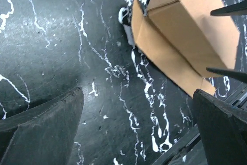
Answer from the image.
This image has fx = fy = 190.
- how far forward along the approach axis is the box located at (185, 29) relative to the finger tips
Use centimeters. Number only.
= 12.1
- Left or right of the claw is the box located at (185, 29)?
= right
